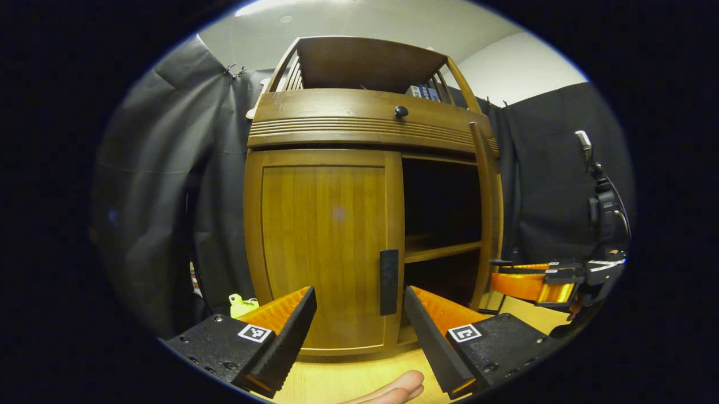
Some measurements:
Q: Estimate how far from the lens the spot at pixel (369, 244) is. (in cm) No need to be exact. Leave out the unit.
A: 30
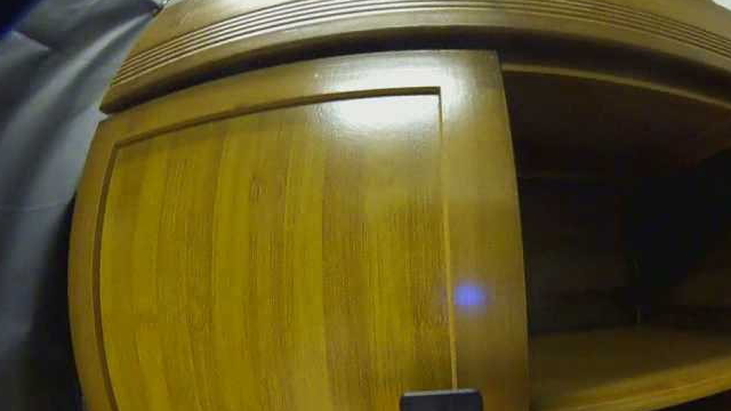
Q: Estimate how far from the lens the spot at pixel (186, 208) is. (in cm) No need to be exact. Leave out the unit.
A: 18
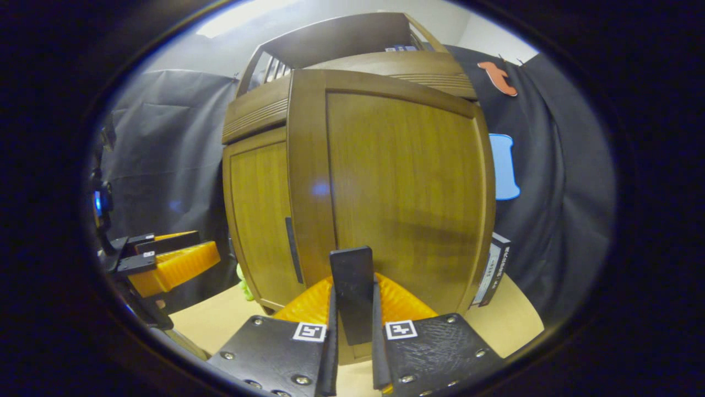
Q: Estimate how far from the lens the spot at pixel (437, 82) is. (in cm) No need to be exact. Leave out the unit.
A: 14
